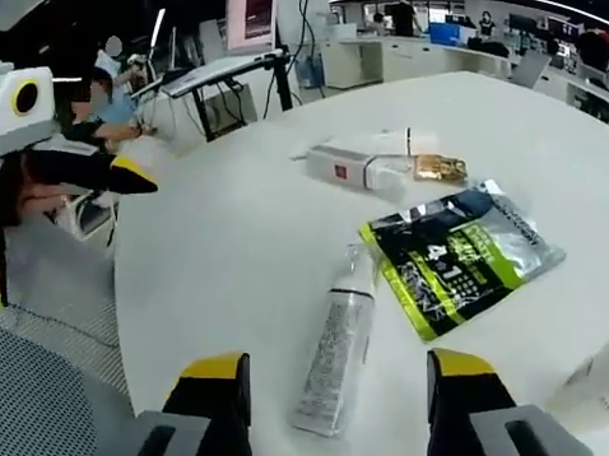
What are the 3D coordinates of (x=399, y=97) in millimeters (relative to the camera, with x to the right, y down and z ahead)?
(206, -298, 531)

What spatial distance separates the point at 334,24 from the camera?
9.339 feet

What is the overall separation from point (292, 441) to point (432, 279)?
0.469ft

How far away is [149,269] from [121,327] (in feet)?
0.237

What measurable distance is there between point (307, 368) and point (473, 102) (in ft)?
2.029

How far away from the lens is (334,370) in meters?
0.119

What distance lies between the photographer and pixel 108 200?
119.3 centimetres

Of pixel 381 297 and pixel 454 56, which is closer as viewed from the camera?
pixel 381 297

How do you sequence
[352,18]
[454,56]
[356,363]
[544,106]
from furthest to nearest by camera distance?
[352,18], [454,56], [544,106], [356,363]

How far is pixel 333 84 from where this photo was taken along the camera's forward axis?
3315 mm

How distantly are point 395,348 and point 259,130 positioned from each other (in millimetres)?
453

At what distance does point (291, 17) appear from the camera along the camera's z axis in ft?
10.137

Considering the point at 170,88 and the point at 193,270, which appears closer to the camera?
the point at 193,270

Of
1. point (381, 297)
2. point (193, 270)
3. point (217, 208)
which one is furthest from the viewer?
point (217, 208)

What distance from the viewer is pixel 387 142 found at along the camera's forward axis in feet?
1.011

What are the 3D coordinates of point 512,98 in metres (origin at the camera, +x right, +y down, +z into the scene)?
(0.540, -0.359, 0.497)

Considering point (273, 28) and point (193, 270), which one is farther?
point (273, 28)

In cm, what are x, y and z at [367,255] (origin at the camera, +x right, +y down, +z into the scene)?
(4.5, 2.0, 18.9)

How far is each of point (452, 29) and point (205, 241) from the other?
9.409 ft

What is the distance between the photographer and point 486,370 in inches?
2.68

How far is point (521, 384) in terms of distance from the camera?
0.101 metres

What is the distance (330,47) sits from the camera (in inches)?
116.42

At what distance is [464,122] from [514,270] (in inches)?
13.05
